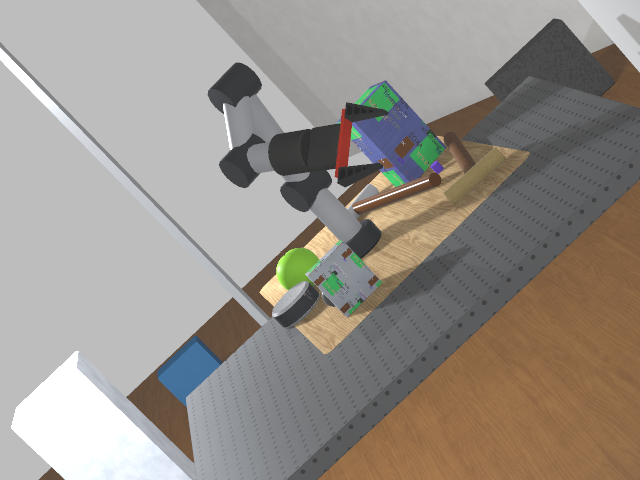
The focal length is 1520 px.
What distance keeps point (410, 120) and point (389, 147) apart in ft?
0.214

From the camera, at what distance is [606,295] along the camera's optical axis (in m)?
3.972

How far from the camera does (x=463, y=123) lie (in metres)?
6.483

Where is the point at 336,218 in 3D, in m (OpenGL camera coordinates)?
(0.028, 0.036, -2.571)

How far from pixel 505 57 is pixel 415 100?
0.749 metres

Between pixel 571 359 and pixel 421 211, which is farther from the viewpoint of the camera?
pixel 571 359

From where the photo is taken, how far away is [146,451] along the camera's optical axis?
3.766m

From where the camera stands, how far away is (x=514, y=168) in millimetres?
2333

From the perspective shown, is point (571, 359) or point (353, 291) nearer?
point (353, 291)

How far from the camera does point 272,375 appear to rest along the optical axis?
7.984ft

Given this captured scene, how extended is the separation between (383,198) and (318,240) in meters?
0.247

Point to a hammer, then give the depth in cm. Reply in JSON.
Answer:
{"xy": [392, 195], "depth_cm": 267.3}

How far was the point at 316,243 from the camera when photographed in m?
2.900

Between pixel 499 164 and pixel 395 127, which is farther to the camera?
pixel 395 127

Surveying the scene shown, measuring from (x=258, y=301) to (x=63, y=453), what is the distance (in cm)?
301.4

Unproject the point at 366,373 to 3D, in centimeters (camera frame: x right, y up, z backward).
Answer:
(6.4, -18.5, -210.3)

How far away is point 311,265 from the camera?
8.661ft

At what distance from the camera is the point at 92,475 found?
12.337 ft
